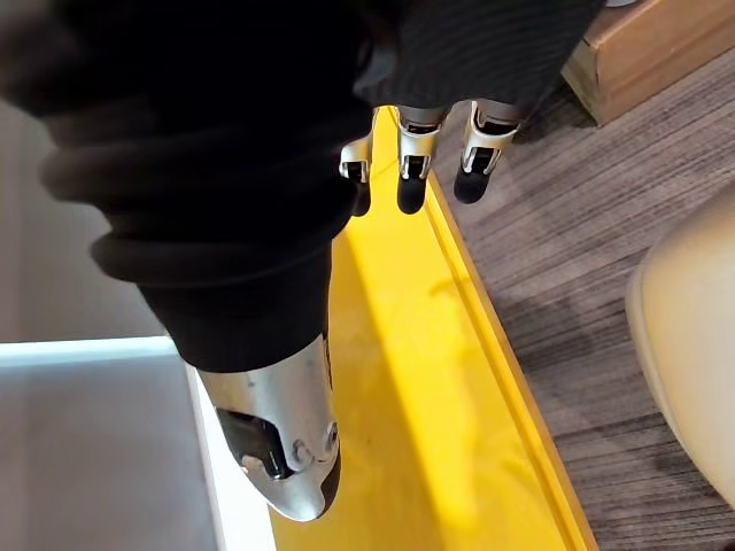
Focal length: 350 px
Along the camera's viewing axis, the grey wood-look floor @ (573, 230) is 52.4 centimeters out.
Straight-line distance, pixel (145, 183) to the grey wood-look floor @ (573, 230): 59.8 centimeters.
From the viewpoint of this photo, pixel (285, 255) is 5.0 centimeters away.
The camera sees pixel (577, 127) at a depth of 53.0 centimeters.
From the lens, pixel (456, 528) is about 38.8 centimeters away.
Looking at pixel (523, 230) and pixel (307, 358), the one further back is pixel (523, 230).
